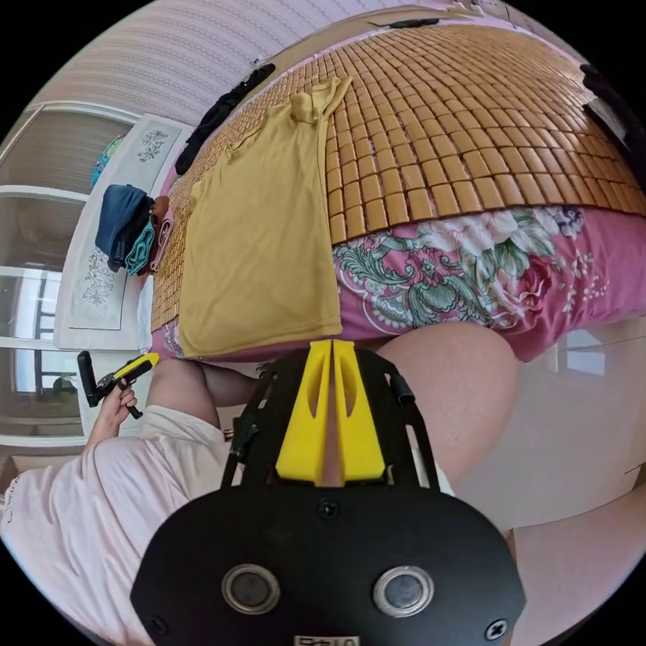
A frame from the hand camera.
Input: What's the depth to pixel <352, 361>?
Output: 0.100 meters
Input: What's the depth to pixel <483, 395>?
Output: 0.137 meters
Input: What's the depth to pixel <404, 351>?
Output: 0.193 meters
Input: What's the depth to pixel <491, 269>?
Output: 0.163 meters
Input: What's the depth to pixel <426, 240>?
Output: 0.197 meters
